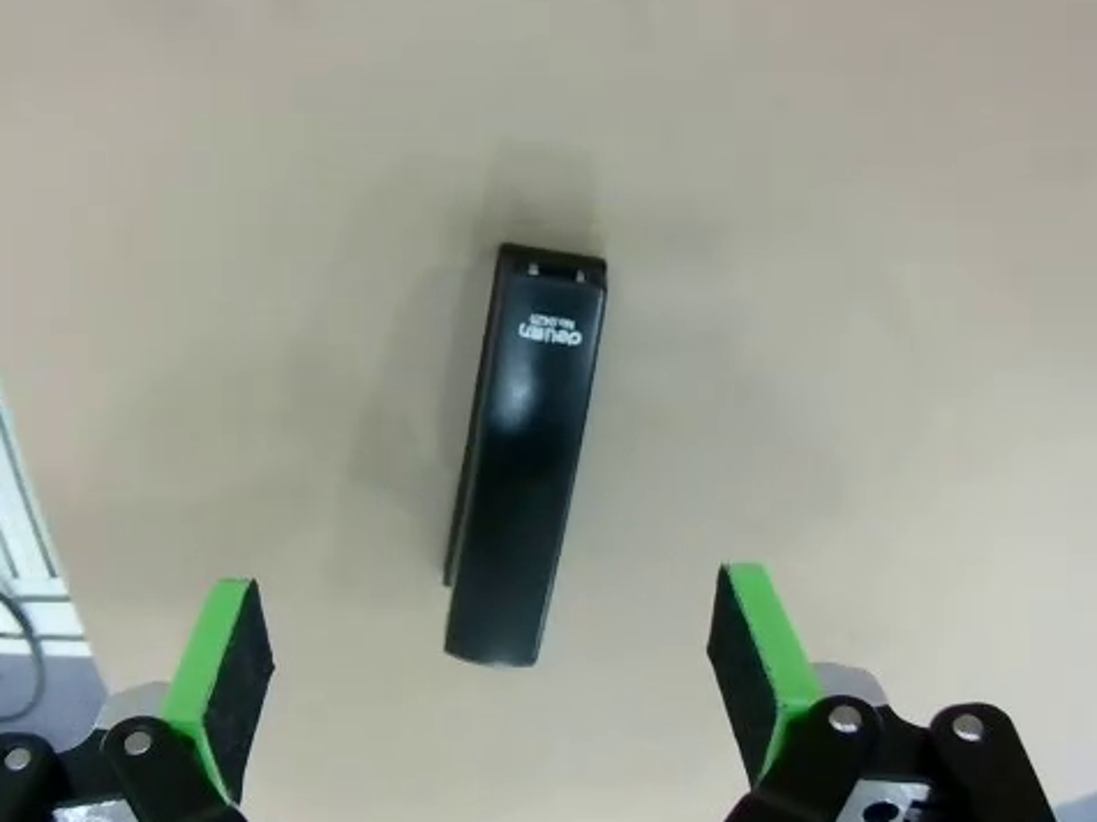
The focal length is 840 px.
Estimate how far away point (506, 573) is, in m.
0.227
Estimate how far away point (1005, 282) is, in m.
0.245
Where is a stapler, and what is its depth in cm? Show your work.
Location: (527, 486)
Opposite edges: (486, 663), (556, 253)
Size in the image = sqrt((556 - 486)^2 + (663 - 253)^2) = 416 px
Real size: about 11.8 cm
Distance from the camera = focal length * real size / size in the image = 840 * 11.8 / 416 = 23.8 cm
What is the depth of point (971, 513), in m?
0.272
